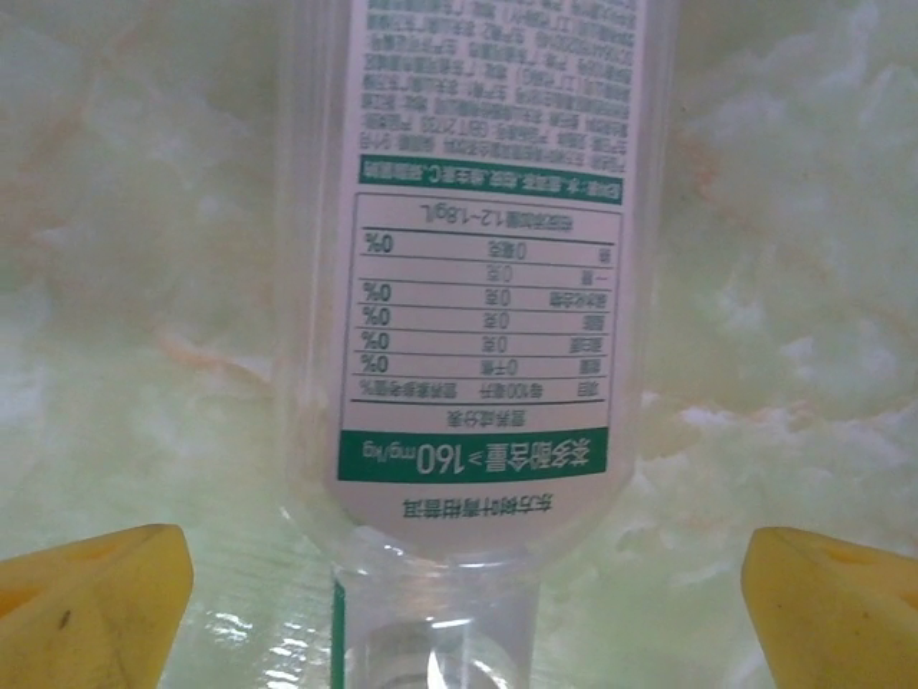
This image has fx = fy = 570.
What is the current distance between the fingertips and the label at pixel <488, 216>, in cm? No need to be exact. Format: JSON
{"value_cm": 5}
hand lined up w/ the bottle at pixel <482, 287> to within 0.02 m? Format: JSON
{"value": false}
